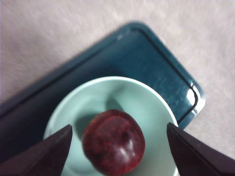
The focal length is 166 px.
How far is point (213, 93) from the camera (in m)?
0.26
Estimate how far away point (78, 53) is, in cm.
22.4
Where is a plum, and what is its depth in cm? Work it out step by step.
Position in the image: (113, 142)
Opposite edges: (94, 117), (133, 169)
Size in pixels = √((133 − 94)² + (169 − 117)²) = 65 px
Real size ≈ 6.0 cm
Distance = focal length × real size / size in pixels = 166 × 6.0 / 65 = 15.3 cm
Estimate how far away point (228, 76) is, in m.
0.27
